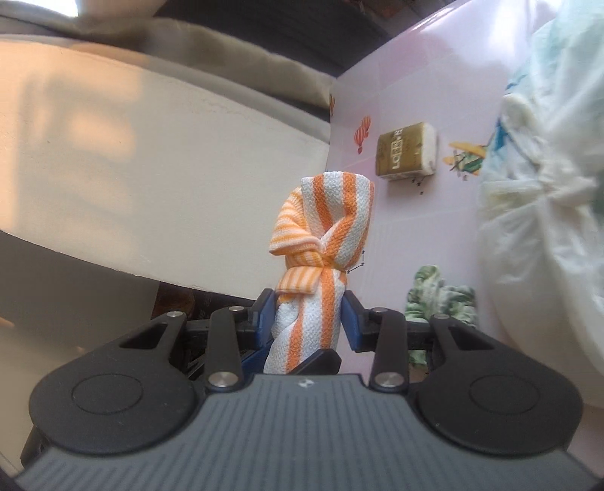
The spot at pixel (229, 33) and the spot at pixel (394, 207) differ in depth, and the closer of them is the spot at pixel (394, 207).
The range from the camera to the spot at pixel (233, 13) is 430 millimeters.
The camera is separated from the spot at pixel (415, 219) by 288 millimeters.
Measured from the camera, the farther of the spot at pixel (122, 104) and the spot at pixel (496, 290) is the spot at pixel (122, 104).
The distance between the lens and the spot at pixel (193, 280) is 360 millimeters.
